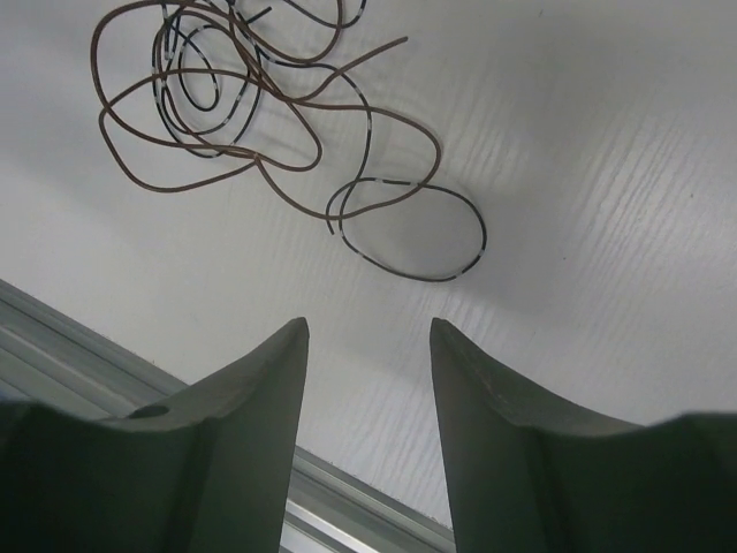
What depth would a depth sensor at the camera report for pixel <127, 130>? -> 24.3 centimetres
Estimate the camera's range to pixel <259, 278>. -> 24.3 centimetres
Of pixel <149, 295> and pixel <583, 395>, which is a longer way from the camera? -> Pixel <149, 295>
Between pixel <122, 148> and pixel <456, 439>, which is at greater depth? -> Pixel <122, 148>
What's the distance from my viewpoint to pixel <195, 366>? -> 27.5 centimetres
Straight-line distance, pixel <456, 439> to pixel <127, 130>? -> 23.8 centimetres
